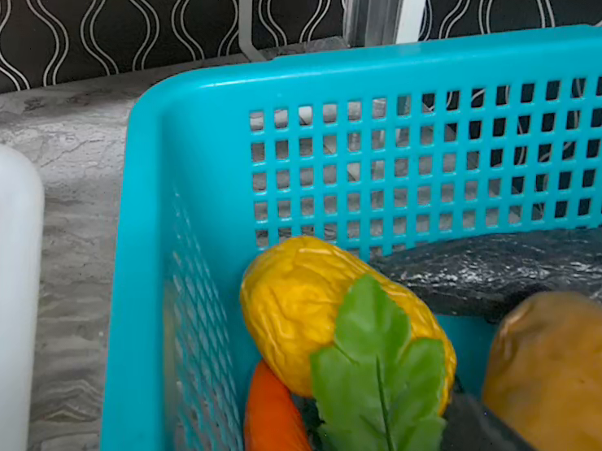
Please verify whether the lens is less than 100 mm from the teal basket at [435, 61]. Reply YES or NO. NO
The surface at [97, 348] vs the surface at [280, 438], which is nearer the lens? the surface at [280, 438]
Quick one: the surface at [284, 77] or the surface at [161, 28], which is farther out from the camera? the surface at [161, 28]
